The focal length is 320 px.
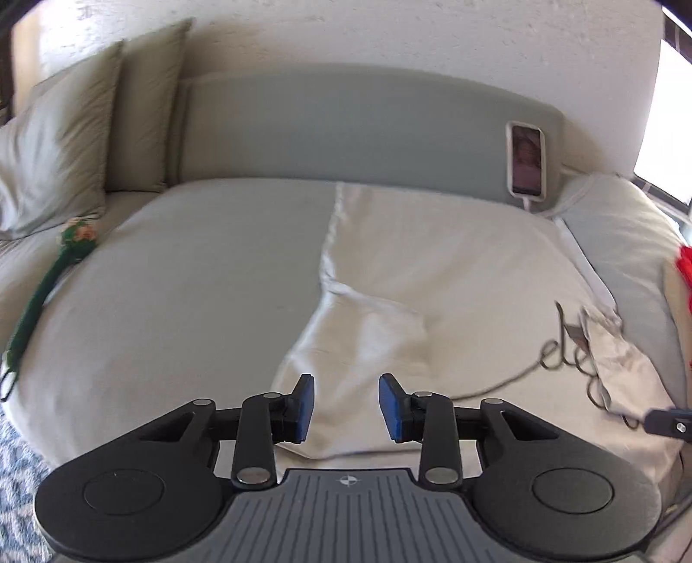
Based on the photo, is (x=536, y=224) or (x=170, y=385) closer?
(x=170, y=385)

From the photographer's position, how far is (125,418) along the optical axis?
0.194 m

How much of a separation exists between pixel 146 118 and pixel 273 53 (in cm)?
34.1

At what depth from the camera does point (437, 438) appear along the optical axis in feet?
0.246

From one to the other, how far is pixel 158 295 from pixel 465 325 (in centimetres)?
33.2

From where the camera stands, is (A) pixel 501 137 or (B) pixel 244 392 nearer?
(B) pixel 244 392

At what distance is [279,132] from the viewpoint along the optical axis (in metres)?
0.596

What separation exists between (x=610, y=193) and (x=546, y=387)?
54.5 centimetres

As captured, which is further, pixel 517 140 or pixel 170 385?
pixel 517 140

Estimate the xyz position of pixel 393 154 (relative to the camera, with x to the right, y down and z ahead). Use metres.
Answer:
(0.087, -0.294, 0.582)

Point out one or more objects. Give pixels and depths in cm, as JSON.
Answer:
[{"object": "cream T-shirt", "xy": [433, 282], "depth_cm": 35.9}, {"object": "headboard", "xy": [346, 126], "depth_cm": 57.6}, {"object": "phone", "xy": [526, 158], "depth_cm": 52.7}, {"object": "grey-green bed sheet", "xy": [173, 282], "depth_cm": 33.8}]

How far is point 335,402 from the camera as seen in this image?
0.218m

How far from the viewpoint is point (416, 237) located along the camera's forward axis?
1.419ft

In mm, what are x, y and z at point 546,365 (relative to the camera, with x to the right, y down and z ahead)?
(186, 57, 257)

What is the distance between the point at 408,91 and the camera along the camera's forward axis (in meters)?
0.535

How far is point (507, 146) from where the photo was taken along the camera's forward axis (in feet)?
1.743

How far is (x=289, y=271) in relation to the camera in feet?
1.185

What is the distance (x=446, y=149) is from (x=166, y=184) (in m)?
0.646
